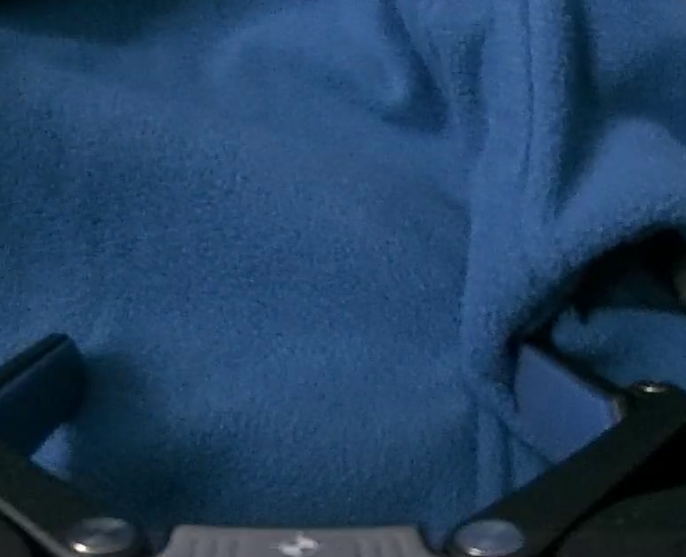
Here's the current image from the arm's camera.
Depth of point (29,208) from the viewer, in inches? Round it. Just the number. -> 5
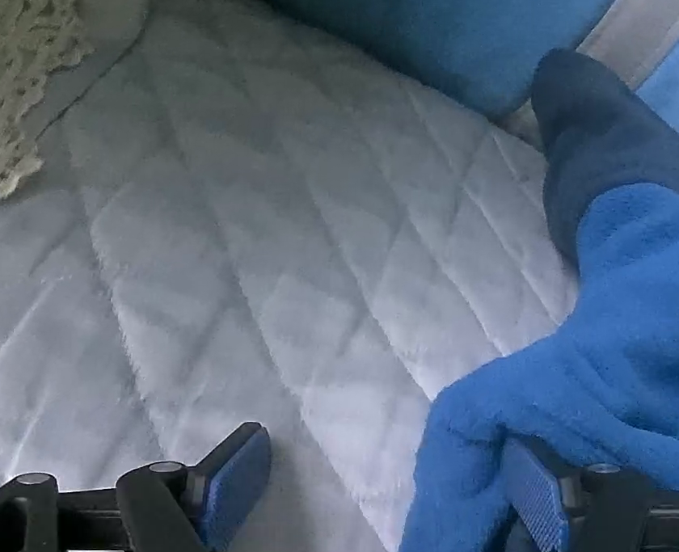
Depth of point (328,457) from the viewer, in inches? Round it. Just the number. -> 6
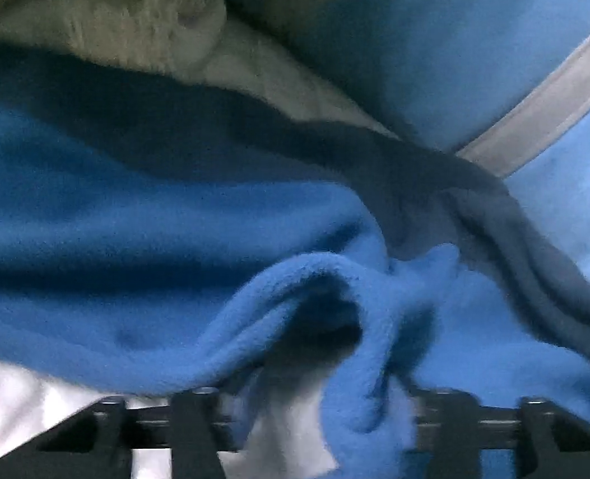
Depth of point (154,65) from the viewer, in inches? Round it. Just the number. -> 9
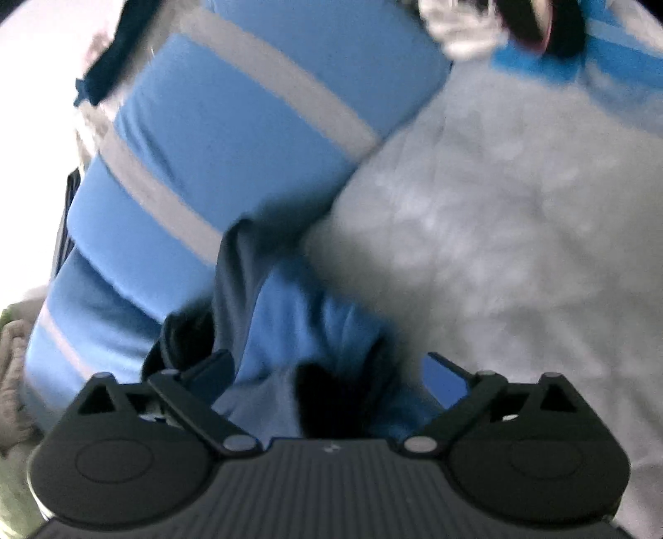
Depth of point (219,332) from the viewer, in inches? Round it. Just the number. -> 12
